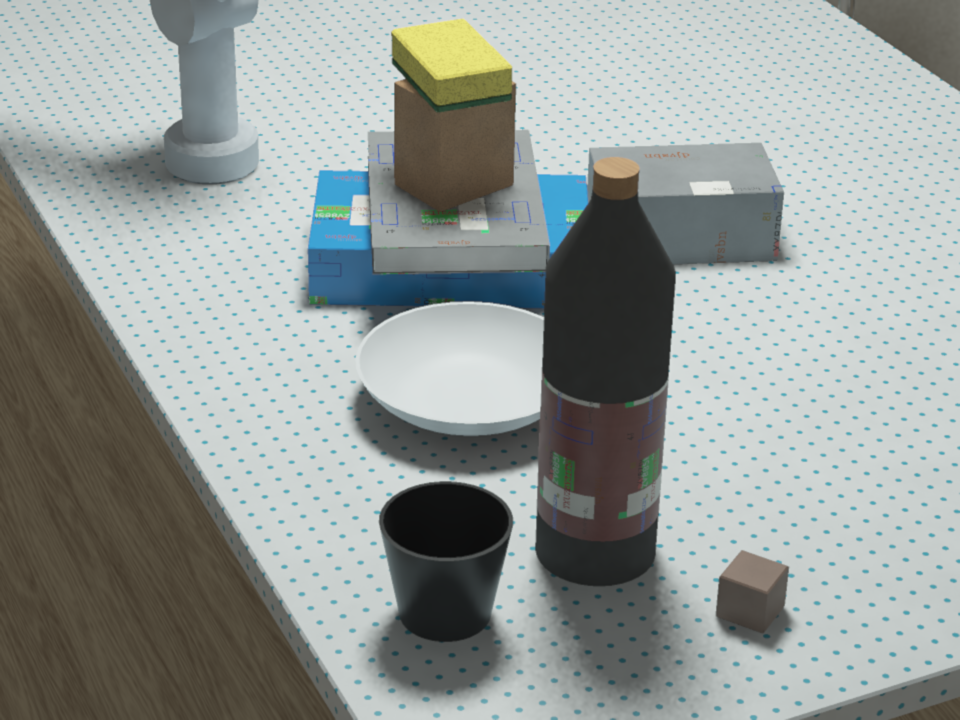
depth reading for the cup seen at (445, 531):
1.58 m
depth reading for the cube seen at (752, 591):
1.54 m
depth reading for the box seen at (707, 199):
1.96 m
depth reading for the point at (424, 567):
1.50 m
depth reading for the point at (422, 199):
1.91 m
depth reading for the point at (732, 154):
2.03 m
